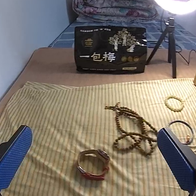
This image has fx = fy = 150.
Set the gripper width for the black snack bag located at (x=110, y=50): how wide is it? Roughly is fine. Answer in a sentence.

The breadth of the black snack bag located at (x=110, y=50) is about 16 cm.

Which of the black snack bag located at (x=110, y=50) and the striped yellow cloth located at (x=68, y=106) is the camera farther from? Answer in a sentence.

Comparing the striped yellow cloth located at (x=68, y=106) and the black snack bag located at (x=110, y=50), the more distant object is the black snack bag.

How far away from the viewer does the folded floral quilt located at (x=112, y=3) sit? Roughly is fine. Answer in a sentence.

The camera is separated from the folded floral quilt located at (x=112, y=3) by 108 cm.

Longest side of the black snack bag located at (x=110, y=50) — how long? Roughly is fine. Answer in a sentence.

From one end to the other, the black snack bag located at (x=110, y=50) is roughly 23 cm.

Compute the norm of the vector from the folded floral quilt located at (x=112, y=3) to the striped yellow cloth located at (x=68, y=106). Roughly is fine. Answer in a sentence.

From the folded floral quilt located at (x=112, y=3) to the striped yellow cloth located at (x=68, y=106) it is 102 cm.

